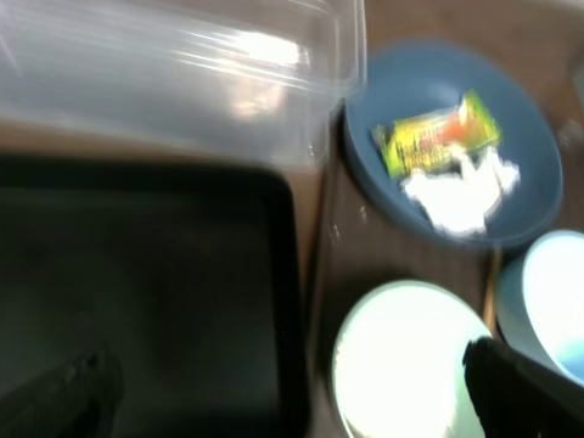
Are the gripper fingertips closer than 20 cm to the light blue bowl at (x=576, y=316)?

No.

